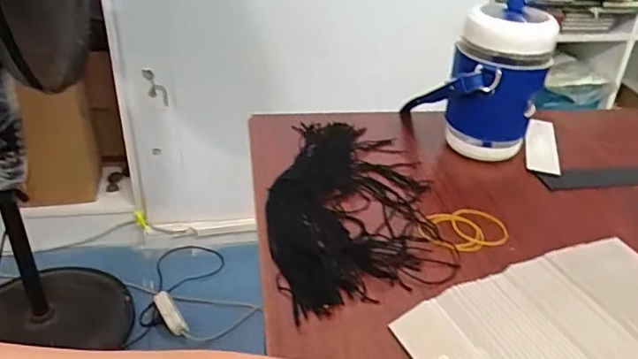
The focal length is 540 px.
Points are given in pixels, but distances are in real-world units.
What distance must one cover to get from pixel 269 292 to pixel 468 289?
5.57 inches

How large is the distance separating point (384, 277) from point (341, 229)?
55 mm

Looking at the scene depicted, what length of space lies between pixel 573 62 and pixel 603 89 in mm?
120

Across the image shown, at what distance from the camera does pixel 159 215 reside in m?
1.51

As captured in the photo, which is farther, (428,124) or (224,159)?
(224,159)

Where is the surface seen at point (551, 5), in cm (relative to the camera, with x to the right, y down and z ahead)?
(61.5, -45.9, 142.3)

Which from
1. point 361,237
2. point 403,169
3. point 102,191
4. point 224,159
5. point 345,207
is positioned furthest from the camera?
point 102,191

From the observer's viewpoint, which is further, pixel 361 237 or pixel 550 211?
pixel 550 211

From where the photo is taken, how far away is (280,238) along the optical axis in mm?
428

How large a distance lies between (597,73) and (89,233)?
5.159 feet

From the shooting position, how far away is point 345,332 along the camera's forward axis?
366 millimetres

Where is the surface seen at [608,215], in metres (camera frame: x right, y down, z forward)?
(0.273, 0.034, 0.508)

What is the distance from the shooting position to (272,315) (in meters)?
0.38

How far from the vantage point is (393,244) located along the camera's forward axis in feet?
1.41

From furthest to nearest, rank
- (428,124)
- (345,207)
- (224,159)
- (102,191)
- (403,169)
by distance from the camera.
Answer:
(102,191)
(224,159)
(428,124)
(403,169)
(345,207)

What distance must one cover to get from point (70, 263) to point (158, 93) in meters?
0.54

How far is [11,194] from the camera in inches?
40.65

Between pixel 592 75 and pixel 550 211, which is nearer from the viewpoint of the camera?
pixel 550 211

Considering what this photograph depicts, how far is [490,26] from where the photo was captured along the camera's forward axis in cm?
49.6

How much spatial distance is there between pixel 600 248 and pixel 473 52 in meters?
0.21

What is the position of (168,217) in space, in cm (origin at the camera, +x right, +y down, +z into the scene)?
(-42.4, 10.8, 151.6)

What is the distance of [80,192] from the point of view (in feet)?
5.04

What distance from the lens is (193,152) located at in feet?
4.47
